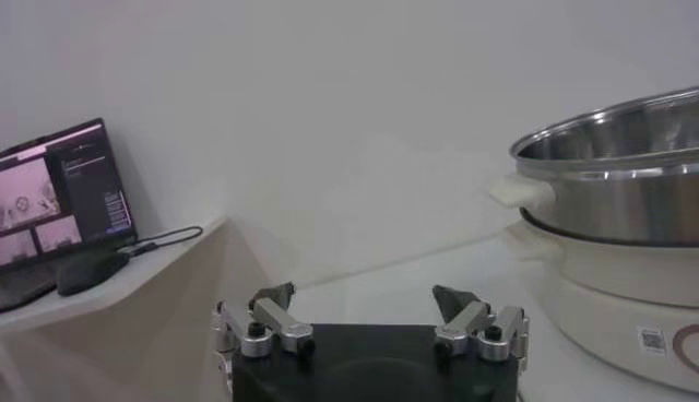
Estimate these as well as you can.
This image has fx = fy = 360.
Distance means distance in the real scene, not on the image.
distance from the point at (619,54) to the point at (465,165) is roughly 13 inches
Between the point at (538,365) and the point at (316,260), the distance is 18 inches.
The distance from the camera to the point at (316,260) is 30 inches.
Along the camera's viewing axis, the point at (538,365) is 15 inches out.
